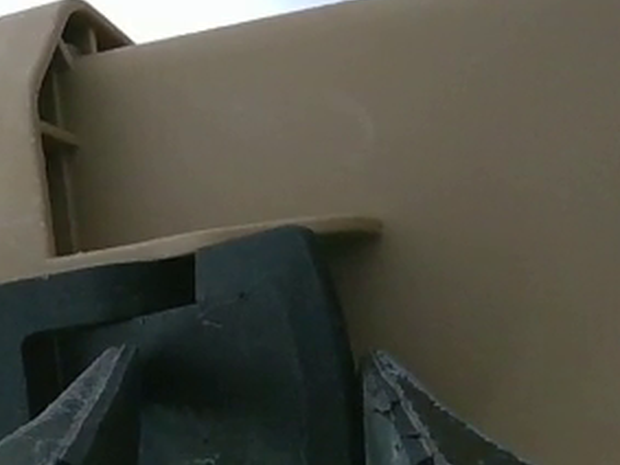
Please report the distance between the lens and the spot at pixel x=143, y=211. (Unit: centimetres) Return JSON. Answer: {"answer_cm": 17.7}
Estimate the camera's range to the black latch at pixel x=274, y=363. (Unit: centimetres) Return JSON. Answer: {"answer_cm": 13.9}
how far away is the spot at pixel x=347, y=156 from the camera in this shot
(Unit: centimetres) Return JSON. Answer: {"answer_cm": 17.7}
how far between the spot at pixel x=540, y=420 and the black latch at pixel x=274, y=363
(Unit: centimetres) Return JSON. Answer: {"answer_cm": 5.7}
The spot at pixel x=513, y=259 further away than the spot at pixel x=272, y=259? Return JSON. Answer: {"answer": true}
Does the spot at pixel x=33, y=141 sit beyond the 6.7 centimeters mark from the camera? Return JSON. Answer: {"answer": true}
what depth is the spot at pixel x=540, y=420 at
(Unit: centimetres) Return JSON. Answer: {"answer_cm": 16.4}
